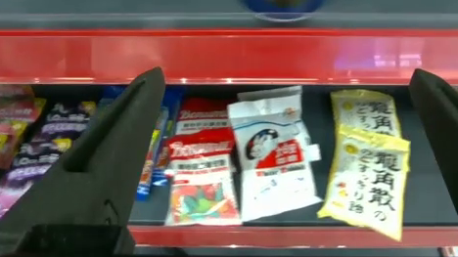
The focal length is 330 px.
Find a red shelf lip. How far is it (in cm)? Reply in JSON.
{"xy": [205, 56], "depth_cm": 23.3}
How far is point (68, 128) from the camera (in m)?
0.659
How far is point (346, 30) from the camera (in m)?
0.225
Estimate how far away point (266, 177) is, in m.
0.568
